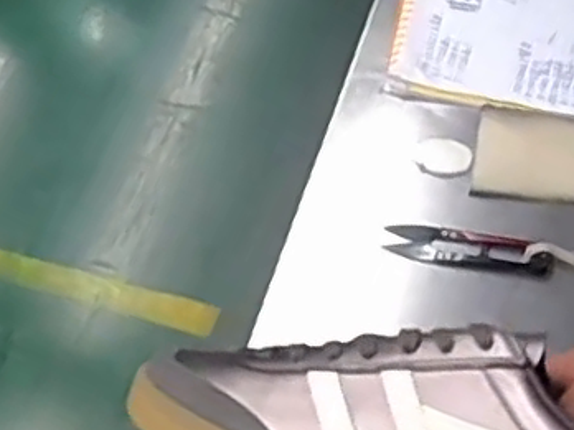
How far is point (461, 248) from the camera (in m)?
0.59
